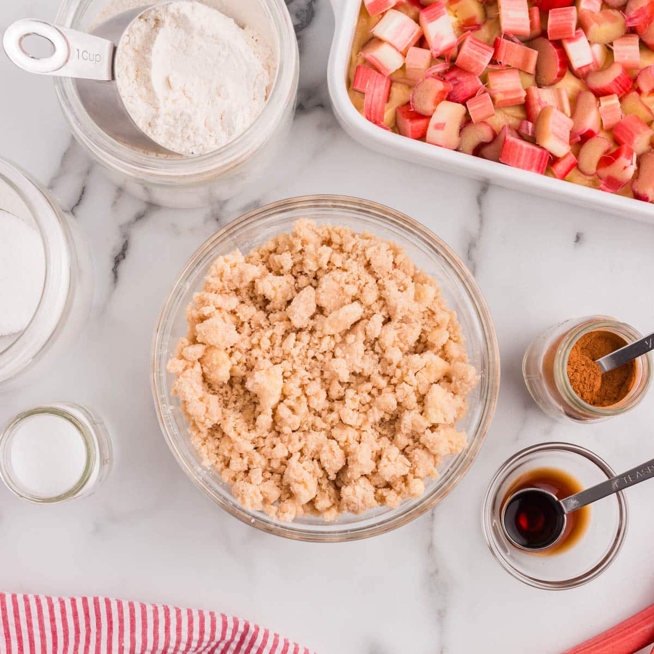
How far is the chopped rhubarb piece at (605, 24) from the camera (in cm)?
66.8
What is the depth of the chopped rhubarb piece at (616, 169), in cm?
65.6
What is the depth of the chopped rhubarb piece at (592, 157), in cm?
66.0
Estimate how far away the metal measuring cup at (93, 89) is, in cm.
61.8
